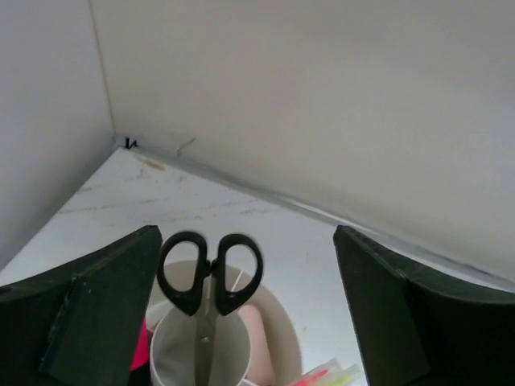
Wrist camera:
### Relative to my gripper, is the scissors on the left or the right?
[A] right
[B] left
[B]

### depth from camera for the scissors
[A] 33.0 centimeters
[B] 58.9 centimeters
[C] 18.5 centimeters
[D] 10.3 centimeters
[C]

